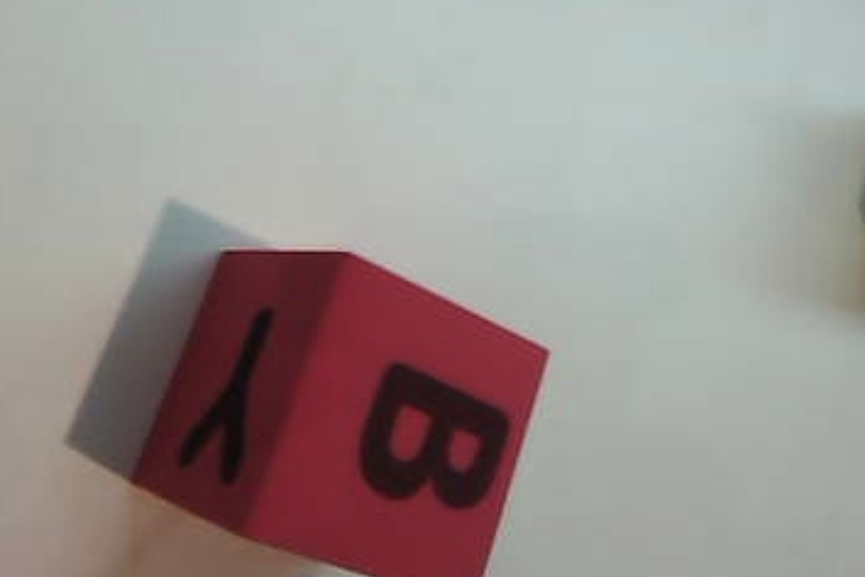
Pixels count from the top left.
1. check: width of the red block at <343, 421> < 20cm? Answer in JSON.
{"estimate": true}
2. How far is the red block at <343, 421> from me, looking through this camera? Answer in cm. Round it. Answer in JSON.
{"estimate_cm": 19}
